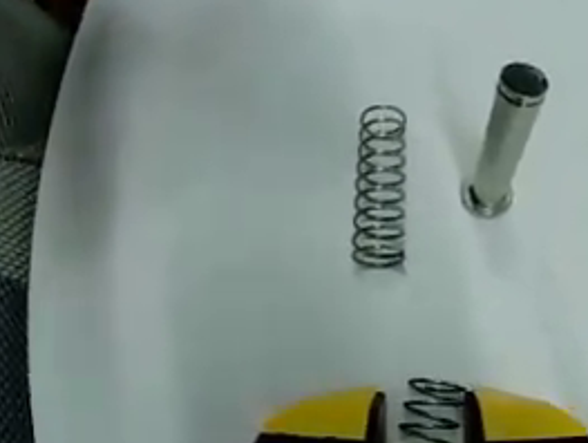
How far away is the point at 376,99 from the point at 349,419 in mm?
116

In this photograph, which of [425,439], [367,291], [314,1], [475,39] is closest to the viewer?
[425,439]

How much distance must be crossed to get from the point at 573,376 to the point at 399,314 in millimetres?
55

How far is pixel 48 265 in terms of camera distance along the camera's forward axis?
6.59 inches

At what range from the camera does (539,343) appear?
0.121 metres

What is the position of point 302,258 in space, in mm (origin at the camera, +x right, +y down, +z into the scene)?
(3, 11, 148)

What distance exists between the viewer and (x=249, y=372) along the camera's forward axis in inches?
5.36

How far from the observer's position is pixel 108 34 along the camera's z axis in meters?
0.220

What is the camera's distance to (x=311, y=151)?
0.164m

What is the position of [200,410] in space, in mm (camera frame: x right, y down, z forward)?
(-30, 56, 134)

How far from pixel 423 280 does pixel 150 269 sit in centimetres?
9.0

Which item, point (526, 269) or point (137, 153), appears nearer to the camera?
point (526, 269)

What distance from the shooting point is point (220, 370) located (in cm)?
13.8

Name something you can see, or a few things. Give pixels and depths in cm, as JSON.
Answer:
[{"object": "upright metal pin", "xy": [501, 133], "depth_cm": 10.6}, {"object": "loose spring", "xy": [383, 189], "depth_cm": 15.2}]

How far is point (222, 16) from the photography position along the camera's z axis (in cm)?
20.7

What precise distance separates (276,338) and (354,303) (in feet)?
0.085

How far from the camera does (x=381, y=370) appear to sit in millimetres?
129

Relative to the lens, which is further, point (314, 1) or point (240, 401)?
point (314, 1)
